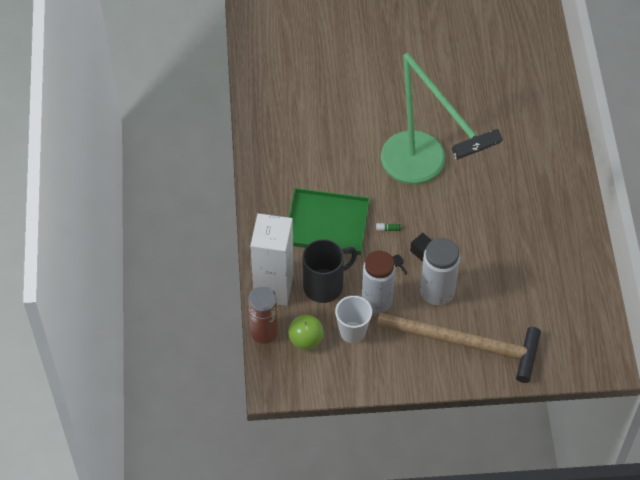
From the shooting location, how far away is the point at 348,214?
3.139 meters

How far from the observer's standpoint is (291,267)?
300.6cm

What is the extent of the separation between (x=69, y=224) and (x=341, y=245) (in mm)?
539

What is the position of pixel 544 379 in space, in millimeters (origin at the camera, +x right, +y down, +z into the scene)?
(426, 265, 2942)

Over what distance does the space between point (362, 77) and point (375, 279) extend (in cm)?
59.9

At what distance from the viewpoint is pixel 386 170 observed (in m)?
3.189

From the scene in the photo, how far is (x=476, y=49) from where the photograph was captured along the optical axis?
11.077 feet

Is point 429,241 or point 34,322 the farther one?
point 429,241

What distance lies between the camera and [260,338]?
296.2cm

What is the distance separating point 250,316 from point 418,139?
0.574 m

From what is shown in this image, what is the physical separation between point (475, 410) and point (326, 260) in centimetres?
103.3

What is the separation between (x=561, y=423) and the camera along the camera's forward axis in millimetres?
3749

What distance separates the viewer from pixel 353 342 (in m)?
2.979

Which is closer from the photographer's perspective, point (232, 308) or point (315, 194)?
point (315, 194)

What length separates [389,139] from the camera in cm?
322.4

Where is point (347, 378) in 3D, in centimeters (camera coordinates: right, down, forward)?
(5.2, 26.3, 294.2)

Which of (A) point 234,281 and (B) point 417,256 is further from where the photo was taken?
(A) point 234,281
